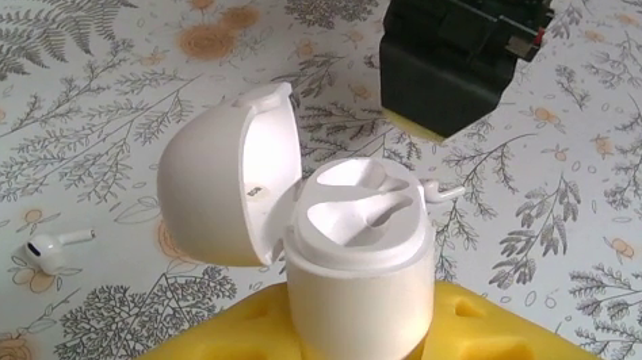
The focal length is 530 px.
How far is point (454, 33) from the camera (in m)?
0.22
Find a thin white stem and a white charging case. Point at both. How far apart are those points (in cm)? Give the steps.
Thin white stem: at (442, 192), depth ≈ 33.7 cm
White charging case: at (359, 291), depth ≈ 6.3 cm
Gap in the image plane ≈ 6.2 cm
Depth gap = 33.7 - 6.3 = 27.4 cm
Straight-line distance = sqrt(gap in the image plane^2 + depth gap^2) = sqrt(6.2^2 + 27.4^2) = 28.1 cm
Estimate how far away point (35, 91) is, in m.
0.36
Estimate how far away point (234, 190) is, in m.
0.06
